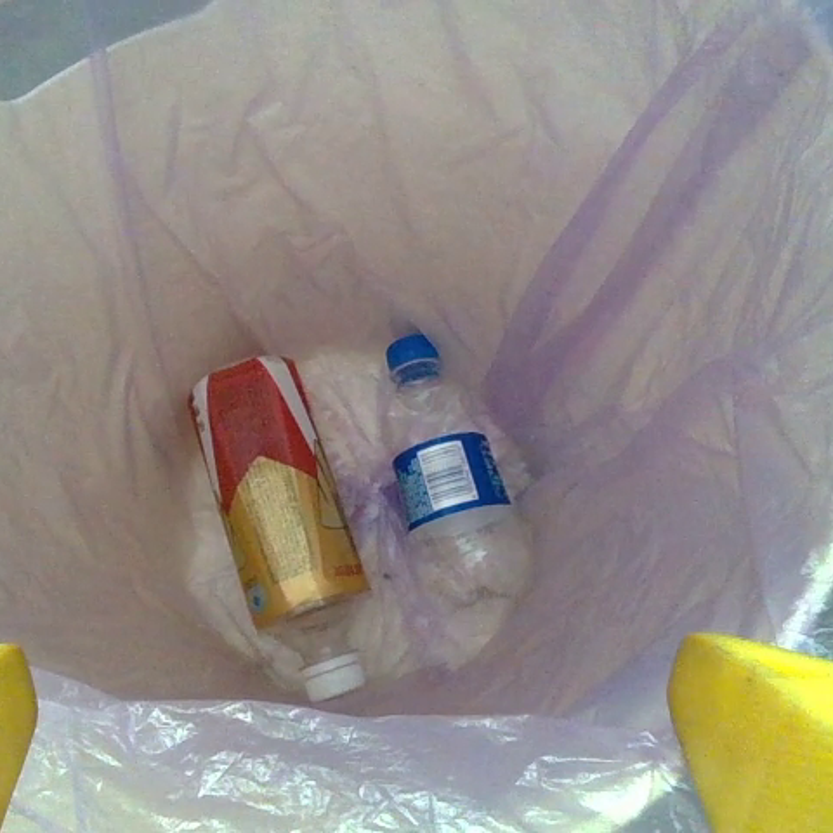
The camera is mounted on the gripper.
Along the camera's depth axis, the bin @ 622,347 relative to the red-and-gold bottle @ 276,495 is closer.
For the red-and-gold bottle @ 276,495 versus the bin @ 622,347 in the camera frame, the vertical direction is down.
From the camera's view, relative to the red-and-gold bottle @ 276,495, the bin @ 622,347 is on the right.
